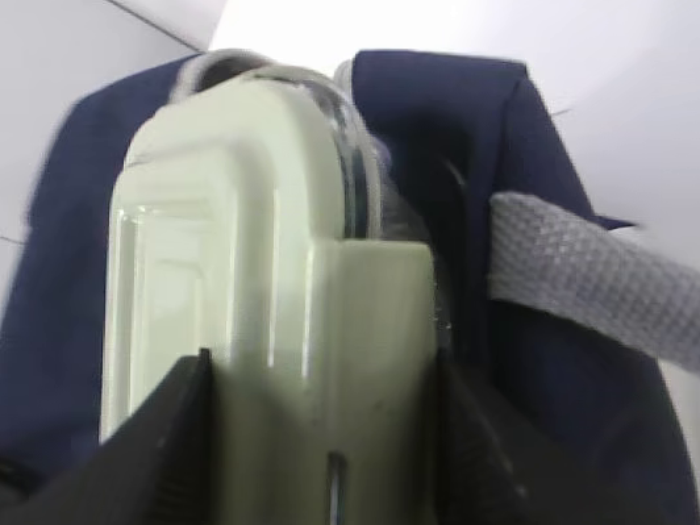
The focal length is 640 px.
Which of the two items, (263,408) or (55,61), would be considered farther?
(55,61)

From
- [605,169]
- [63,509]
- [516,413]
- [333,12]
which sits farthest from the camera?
[333,12]

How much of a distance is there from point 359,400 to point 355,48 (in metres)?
0.458

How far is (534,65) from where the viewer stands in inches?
14.64

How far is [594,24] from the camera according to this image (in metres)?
0.350

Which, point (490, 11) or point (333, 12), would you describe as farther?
point (333, 12)

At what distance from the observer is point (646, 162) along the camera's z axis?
11.98 inches

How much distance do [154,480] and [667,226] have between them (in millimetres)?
270

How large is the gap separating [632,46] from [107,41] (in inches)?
34.35

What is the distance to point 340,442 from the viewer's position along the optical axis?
0.097 m

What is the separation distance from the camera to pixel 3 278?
0.984 metres

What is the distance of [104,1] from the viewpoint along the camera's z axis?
97.5 cm

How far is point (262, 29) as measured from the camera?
2.138ft

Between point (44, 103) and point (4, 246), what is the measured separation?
22.7 cm

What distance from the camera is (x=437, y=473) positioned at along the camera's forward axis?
0.352ft

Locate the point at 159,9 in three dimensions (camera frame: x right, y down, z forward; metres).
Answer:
(-0.284, -0.378, 0.957)

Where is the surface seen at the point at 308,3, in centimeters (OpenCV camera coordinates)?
(-3.8, -24.0, 59.5)

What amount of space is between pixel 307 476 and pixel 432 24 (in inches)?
16.12

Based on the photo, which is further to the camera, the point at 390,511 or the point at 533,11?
the point at 533,11

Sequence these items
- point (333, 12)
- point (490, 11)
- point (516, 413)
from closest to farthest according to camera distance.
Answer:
point (516, 413), point (490, 11), point (333, 12)

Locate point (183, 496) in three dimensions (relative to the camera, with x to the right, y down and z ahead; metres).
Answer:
(-0.023, 0.032, 0.089)

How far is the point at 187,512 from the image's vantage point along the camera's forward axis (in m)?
0.091

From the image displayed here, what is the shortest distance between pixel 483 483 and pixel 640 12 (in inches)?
12.49
